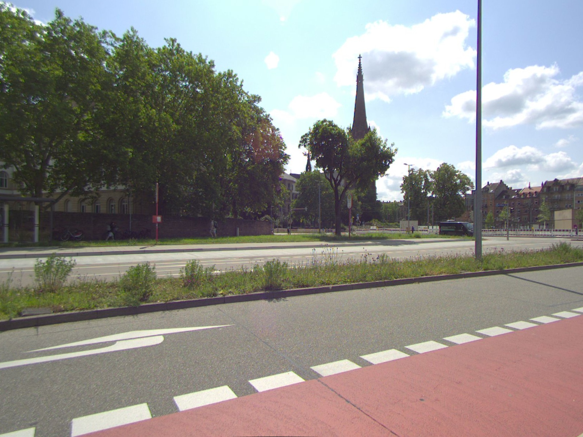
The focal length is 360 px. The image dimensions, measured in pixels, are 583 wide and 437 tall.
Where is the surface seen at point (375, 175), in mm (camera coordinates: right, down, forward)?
(8158, -4043, 35216)

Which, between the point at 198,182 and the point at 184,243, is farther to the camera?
the point at 198,182

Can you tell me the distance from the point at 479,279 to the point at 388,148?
2585 cm

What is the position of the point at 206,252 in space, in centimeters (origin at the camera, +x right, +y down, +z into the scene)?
(-423, 166, 1774)

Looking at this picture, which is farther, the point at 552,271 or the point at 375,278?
the point at 552,271

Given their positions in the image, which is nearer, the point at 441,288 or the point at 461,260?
the point at 441,288

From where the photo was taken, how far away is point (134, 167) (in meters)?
27.0

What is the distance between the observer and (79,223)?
29262 millimetres

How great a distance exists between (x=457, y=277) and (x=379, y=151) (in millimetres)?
25216

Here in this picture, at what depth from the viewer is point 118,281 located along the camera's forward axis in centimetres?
688

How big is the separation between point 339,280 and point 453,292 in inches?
92.2

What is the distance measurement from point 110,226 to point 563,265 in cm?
2945

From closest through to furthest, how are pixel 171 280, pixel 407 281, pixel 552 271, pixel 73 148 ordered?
1. pixel 171 280
2. pixel 407 281
3. pixel 552 271
4. pixel 73 148

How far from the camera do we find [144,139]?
94.9ft

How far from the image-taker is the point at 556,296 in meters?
7.43

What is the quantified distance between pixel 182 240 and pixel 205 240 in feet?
4.83

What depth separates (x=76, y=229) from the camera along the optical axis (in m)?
28.8

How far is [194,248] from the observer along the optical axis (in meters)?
19.5

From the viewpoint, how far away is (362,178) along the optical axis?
3447 centimetres

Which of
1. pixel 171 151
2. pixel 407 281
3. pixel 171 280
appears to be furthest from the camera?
pixel 171 151

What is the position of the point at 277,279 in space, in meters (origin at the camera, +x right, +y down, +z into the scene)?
(-0.30, 1.22, 7.42)

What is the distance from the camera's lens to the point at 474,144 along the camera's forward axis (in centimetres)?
1242

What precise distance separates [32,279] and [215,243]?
14.8 meters
